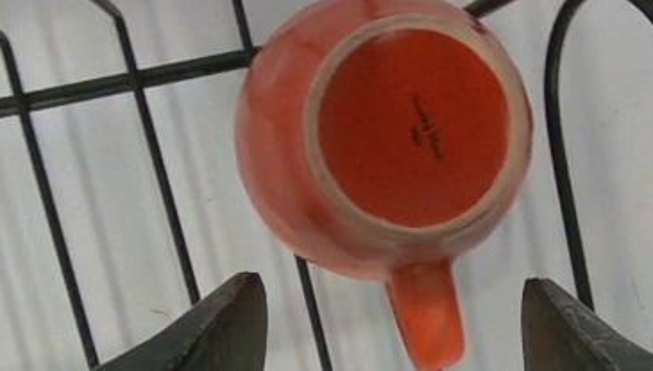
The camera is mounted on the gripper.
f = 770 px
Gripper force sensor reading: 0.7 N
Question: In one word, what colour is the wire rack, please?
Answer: Black

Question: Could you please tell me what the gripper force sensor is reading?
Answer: The gripper force sensor is reading 0.7 N.

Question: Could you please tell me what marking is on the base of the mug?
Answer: There is small dark lettering on the base of the mug.

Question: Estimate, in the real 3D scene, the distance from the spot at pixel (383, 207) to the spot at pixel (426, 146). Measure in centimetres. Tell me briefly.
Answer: Straight line: 1.3 centimeters.

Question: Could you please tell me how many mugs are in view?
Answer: There is one mug in view.

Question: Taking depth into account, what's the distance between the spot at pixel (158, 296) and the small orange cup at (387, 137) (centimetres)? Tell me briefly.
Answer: Looks like 10.1 centimeters.

